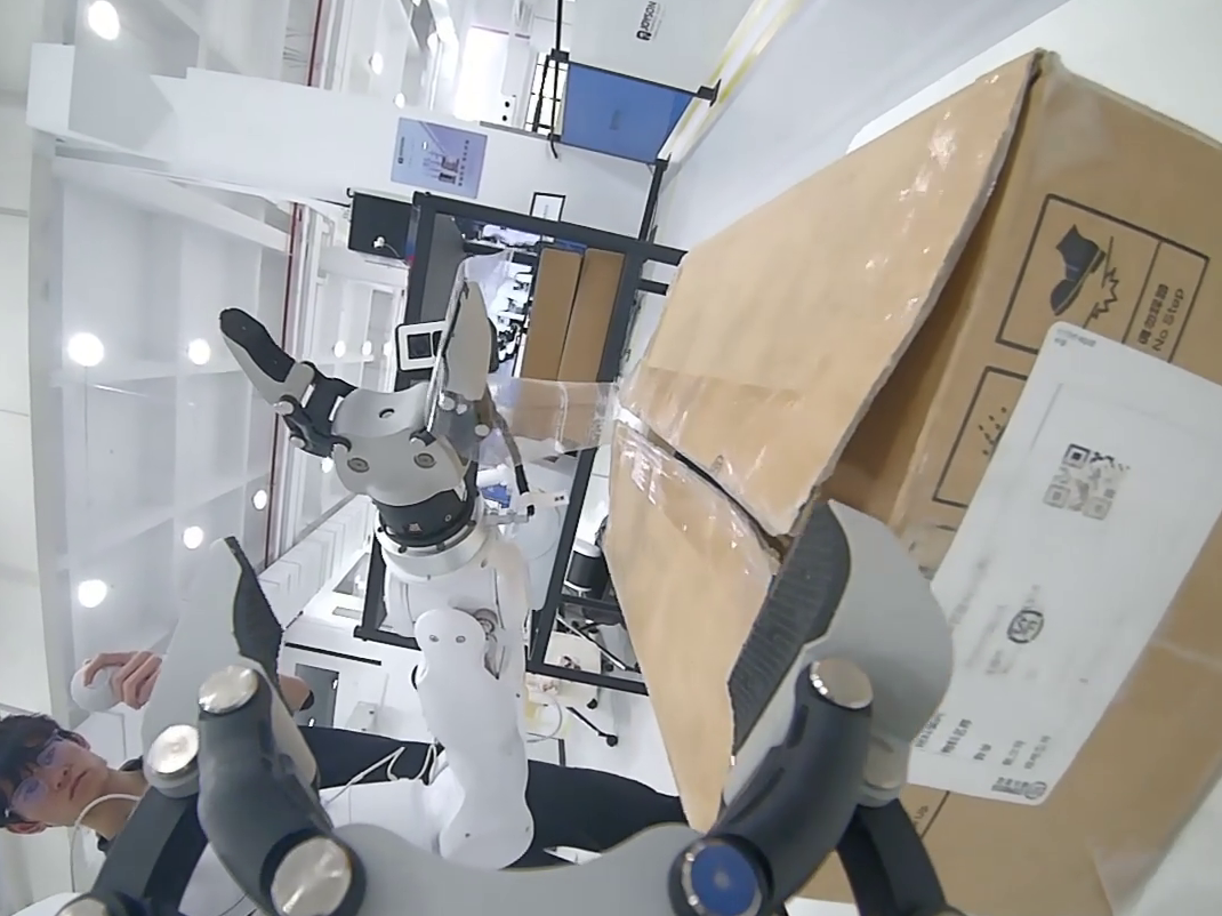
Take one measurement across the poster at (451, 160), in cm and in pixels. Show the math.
Real size ≈ 55.8 cm
Opposite edges: (396, 150), (482, 166)
Apparent size = √((482 − 396)² + (166 − 150)²) = 87 px
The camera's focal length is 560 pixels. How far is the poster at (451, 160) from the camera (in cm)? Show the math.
Depth = focal length × real size / apparent size = 560 × 55.8 / 87 = 359.2 cm
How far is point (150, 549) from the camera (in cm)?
429.0
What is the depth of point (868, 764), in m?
0.077
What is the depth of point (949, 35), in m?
1.144
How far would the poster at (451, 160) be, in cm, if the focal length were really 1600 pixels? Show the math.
Depth = focal length × real size / apparent size = 1600 × 55.8 / 87 = 1026.2 cm
